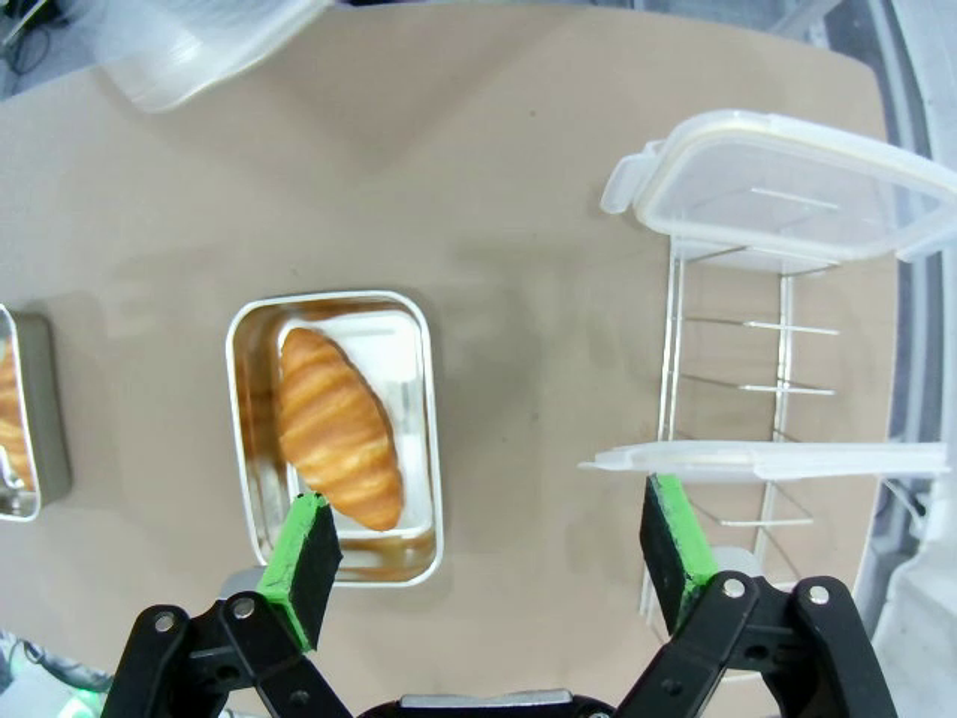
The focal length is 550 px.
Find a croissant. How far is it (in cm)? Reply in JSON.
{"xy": [334, 422], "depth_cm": 32.7}
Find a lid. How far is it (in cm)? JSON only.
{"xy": [739, 178], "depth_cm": 24.4}
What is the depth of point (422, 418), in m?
0.37
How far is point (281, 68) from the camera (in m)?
0.34
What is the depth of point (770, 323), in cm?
35.6
